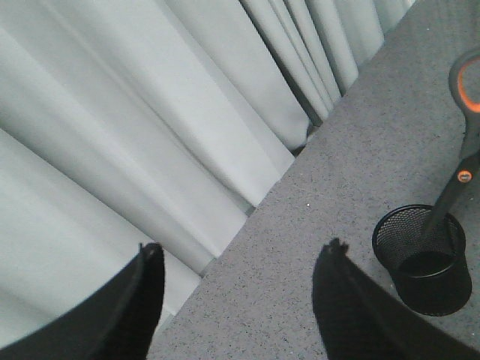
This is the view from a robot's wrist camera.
From the wrist camera, does the scissors at <467, 169> show up left or right of the gripper?
A. right B. left
A. right
how far do I still have to push forward to be even with the scissors at <467, 169>
A. 4.5 centimetres B. 9.8 centimetres C. 47.3 centimetres D. 21.5 centimetres
D. 21.5 centimetres
